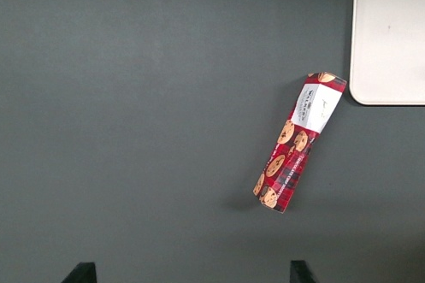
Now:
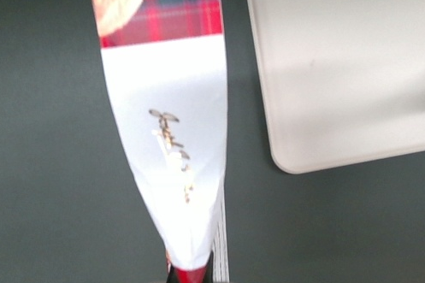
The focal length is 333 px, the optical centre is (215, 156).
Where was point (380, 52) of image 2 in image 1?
out of view
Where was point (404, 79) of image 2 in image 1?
out of view
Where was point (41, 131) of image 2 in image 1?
[186, 38]
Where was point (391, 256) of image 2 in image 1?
[421, 186]
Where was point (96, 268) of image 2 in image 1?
[197, 153]
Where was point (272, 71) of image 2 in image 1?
[361, 27]
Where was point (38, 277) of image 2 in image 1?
[151, 152]
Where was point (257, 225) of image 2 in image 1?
[327, 141]
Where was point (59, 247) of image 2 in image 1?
[174, 131]
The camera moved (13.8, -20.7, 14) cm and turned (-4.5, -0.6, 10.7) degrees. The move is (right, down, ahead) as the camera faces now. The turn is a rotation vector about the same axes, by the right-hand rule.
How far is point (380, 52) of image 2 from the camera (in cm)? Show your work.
In image 1: out of view, so can't triangulate
Depth ≈ 40.7 cm
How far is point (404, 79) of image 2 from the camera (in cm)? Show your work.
In image 1: out of view, so can't triangulate
Depth ≈ 41.4 cm
